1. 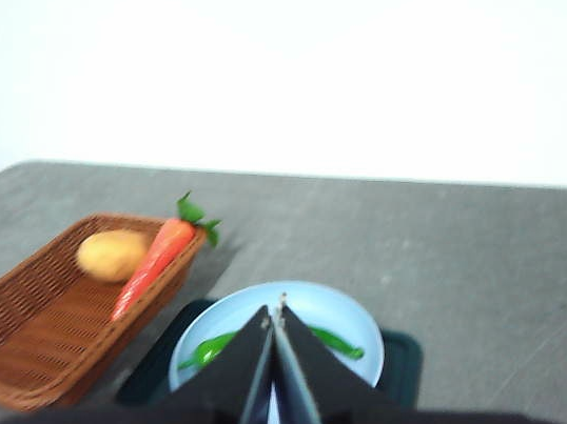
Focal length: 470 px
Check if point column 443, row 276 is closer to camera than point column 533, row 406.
no

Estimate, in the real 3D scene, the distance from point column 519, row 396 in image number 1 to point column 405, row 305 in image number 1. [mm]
143mm

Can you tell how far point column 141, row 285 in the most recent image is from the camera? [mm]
515mm

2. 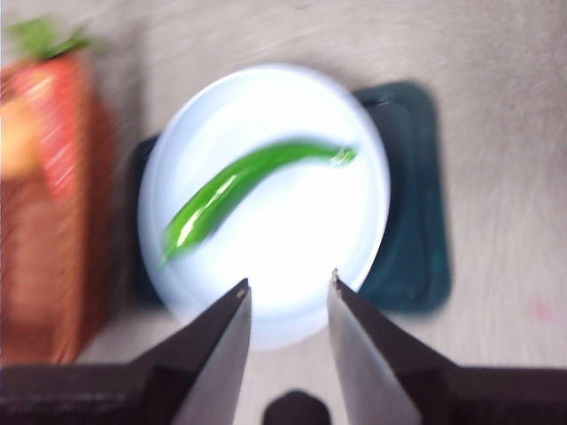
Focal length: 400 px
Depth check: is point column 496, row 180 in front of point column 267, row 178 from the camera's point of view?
yes

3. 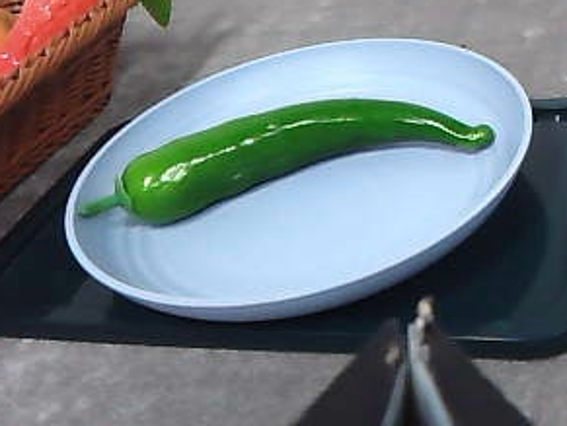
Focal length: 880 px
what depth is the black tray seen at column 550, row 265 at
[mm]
310mm

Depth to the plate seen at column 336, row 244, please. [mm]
352mm

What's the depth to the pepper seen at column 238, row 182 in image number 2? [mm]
287mm

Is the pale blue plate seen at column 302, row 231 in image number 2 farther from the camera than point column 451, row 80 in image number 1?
no

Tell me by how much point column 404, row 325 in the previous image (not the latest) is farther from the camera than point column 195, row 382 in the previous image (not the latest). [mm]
184mm

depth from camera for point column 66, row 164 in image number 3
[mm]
483mm

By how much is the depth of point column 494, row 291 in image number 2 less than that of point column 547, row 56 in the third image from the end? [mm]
397mm

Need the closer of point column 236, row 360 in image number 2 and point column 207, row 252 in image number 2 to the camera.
point column 236, row 360 in image number 2

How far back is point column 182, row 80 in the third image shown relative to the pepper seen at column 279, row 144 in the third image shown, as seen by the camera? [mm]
151mm

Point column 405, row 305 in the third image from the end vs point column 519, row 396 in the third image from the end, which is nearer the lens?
point column 519, row 396 in the third image from the end

